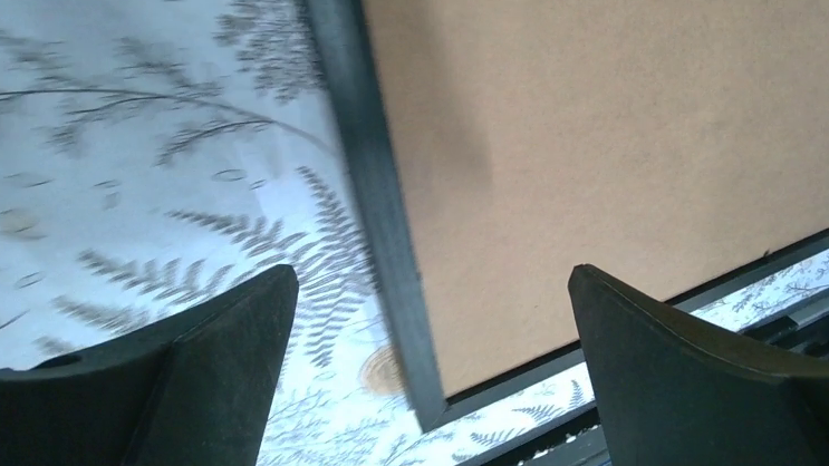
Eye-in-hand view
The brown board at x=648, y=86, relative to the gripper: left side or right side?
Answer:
right
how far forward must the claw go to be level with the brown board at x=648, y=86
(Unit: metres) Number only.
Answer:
0.078
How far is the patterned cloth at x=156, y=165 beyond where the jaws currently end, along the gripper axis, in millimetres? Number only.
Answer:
21
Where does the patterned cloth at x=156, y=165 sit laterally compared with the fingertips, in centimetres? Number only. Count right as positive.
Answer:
-8.4
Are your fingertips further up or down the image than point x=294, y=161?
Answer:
down
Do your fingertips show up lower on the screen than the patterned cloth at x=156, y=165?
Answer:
yes
